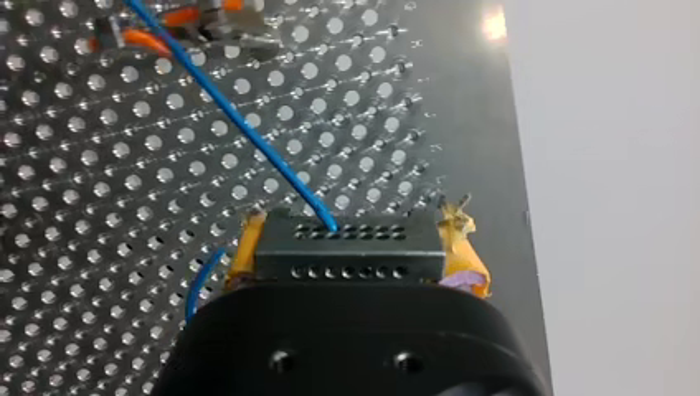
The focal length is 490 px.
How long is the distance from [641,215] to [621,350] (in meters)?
0.101

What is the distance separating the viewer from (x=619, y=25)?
0.297 meters

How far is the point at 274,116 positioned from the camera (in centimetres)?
29.4

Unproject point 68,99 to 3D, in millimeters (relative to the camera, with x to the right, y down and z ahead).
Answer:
(-163, -60, 288)

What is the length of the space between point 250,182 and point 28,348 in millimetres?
194

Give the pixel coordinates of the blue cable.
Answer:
(240, 124)

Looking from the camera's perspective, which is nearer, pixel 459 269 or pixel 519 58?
pixel 459 269

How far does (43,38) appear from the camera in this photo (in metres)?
0.278

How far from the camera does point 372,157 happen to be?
0.993 ft

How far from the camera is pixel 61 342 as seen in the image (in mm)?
333

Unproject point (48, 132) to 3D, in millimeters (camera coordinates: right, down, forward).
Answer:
(-177, -42, 294)

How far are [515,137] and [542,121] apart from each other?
2.6 centimetres

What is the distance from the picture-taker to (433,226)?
118mm

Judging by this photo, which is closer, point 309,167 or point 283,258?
point 283,258

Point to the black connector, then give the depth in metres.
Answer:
[344, 251], 0.110 metres

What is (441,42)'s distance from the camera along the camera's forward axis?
28.4 centimetres

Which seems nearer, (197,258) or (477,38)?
(477,38)

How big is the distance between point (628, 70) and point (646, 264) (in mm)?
133

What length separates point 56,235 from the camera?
31.3 centimetres
